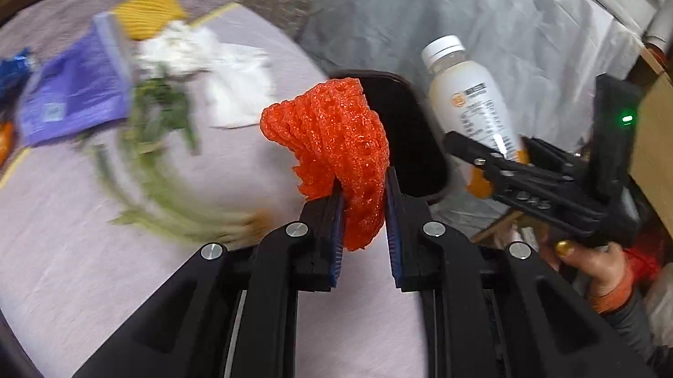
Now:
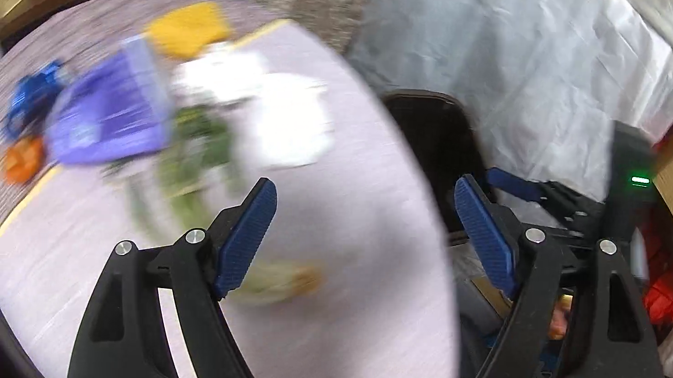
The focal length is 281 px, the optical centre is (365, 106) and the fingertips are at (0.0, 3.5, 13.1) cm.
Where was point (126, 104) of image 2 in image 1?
[92, 79]
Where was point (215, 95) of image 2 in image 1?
[172, 67]
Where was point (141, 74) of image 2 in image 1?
[107, 47]
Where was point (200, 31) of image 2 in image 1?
[158, 14]
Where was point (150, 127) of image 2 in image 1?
[114, 96]
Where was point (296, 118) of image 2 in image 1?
[245, 85]
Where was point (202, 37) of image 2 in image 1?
[160, 20]
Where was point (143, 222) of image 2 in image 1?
[110, 185]
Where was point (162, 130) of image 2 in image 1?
[125, 99]
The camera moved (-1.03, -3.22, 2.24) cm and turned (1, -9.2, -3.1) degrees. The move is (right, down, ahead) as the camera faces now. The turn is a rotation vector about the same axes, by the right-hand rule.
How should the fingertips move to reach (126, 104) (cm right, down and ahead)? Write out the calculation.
Match in image 1: (92, 79)
Lens distortion: too large to triangulate
Depth ≈ 17.1 cm
Right of the camera ≈ -20.0 cm
Down from the camera ≈ -0.2 cm
From the fingertips = (right, down, depth) − fingertips = (-20.0, -0.2, 17.1) − (0.0, 3.5, 13.1) = (-20.0, -3.7, 4.0) cm
Between the fingers? no
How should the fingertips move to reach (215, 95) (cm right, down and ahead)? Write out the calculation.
Match in image 1: (172, 67)
Lens distortion: too large to triangulate
Depth ≈ 23.0 cm
Right of the camera ≈ -13.7 cm
Down from the camera ≈ -0.9 cm
From the fingertips = (right, down, depth) − fingertips = (-13.7, -0.9, 23.0) − (0.0, 3.5, 13.1) = (-13.7, -4.4, 9.9) cm
Between the fingers? no
